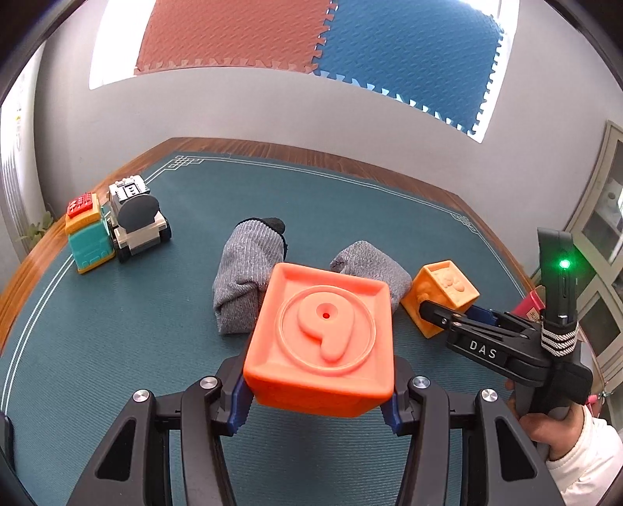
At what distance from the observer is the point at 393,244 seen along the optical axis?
333 mm

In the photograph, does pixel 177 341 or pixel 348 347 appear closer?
pixel 348 347

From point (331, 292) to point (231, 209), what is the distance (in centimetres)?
25.7

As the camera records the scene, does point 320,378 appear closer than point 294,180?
Yes

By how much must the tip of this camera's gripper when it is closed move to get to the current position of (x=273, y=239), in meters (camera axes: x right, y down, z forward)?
(-0.036, -0.064, 0.073)

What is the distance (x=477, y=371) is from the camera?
7.78 inches

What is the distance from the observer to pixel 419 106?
0.55m

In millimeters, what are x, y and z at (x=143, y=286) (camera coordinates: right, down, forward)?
(-162, 12, 183)

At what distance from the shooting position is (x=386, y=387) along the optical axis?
0.241ft

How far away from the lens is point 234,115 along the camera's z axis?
543mm

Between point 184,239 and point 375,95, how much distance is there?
2.085ft

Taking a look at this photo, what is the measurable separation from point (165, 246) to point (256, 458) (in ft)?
0.74

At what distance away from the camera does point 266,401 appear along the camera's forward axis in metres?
0.09

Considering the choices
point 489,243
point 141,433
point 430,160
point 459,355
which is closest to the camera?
point 141,433

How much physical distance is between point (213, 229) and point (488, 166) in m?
0.91

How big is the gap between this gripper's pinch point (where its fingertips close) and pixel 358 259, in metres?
0.09

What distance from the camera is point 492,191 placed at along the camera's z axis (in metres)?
0.71

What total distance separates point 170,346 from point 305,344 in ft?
0.44

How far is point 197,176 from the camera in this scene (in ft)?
1.18

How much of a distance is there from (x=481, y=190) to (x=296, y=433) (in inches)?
37.94

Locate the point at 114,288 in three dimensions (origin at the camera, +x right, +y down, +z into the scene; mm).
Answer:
(-193, 14, 171)

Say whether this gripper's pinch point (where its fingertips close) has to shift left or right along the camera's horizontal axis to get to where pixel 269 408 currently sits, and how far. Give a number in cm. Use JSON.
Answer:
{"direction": "left", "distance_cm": 3.1}

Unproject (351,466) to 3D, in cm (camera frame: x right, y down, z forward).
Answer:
(2.4, 13.0, 12.2)

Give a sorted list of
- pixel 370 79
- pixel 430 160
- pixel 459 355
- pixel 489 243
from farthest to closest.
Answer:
pixel 430 160
pixel 370 79
pixel 489 243
pixel 459 355

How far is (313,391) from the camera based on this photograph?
7.4 centimetres

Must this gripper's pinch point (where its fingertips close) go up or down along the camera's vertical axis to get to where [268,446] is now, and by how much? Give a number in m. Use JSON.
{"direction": "down", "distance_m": 0.077}

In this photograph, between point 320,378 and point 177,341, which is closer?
point 320,378
